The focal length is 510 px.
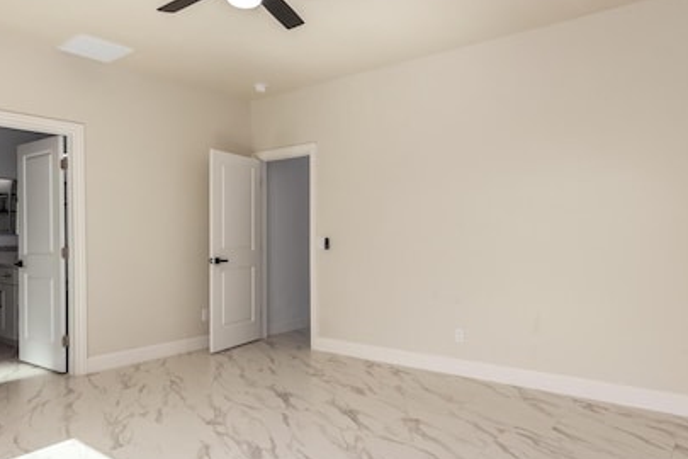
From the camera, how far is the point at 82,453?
2666mm

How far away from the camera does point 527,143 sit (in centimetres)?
382

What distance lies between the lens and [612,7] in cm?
343

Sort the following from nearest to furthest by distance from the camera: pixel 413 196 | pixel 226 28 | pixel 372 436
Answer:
pixel 372 436, pixel 226 28, pixel 413 196

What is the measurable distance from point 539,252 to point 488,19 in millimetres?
1688

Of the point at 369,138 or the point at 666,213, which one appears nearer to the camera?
the point at 666,213

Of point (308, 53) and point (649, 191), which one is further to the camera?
point (308, 53)

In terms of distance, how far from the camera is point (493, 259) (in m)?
3.96

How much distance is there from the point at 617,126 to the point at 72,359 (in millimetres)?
4504

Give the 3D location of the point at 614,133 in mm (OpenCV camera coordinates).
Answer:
(1815, -641, 3450)

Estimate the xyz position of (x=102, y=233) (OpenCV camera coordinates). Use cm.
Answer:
(-207, 4, 441)

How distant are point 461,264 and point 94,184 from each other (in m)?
3.14

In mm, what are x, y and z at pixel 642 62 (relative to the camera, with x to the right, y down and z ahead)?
(1940, -1081, 3345)

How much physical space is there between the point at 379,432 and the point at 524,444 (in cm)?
80

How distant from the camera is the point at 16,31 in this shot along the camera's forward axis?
376 cm

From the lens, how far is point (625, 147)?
3400mm

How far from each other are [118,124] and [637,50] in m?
4.06

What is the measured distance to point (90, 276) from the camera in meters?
4.33

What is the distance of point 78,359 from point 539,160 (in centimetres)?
397

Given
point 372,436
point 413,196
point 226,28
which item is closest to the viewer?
point 372,436

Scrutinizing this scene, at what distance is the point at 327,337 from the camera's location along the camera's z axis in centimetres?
498

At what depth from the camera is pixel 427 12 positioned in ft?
11.4

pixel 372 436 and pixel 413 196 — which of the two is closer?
pixel 372 436
